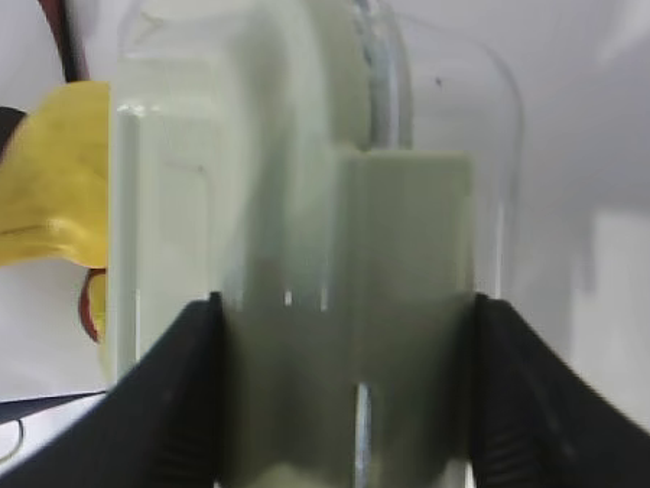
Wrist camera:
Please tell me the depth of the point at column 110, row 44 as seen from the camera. As far as I can tell, the point at column 110, row 44 is 0.335 meters from the camera.
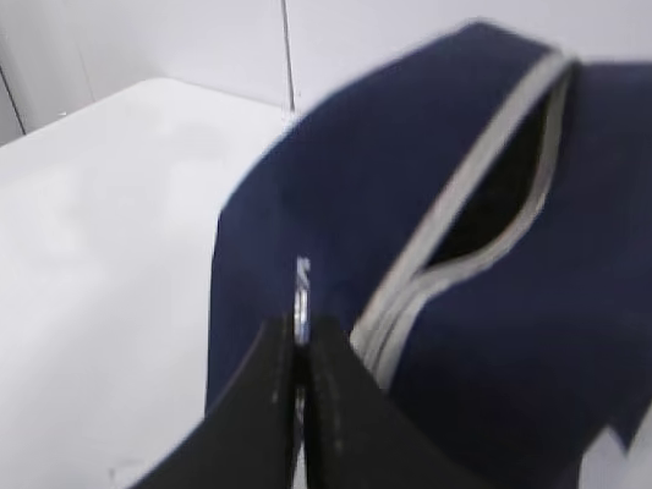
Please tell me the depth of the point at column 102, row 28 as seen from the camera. As far as I can tell, the point at column 102, row 28 is 0.914 meters from the camera.
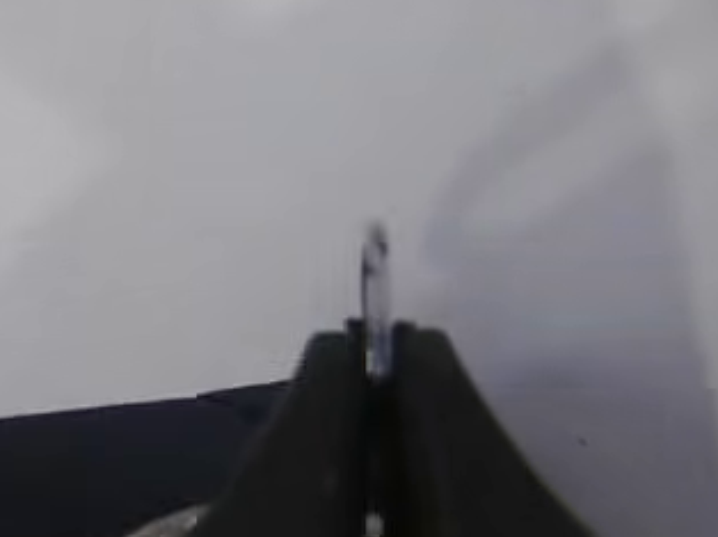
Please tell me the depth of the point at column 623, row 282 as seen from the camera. As far as I can tell, the point at column 623, row 282 is 0.319 meters from the camera.
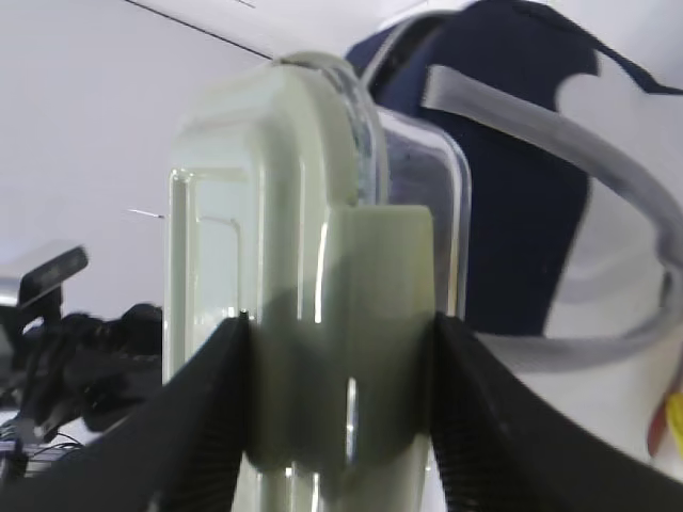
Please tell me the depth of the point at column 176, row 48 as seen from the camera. As far as I can tell, the point at column 176, row 48 is 1.149 meters from the camera.
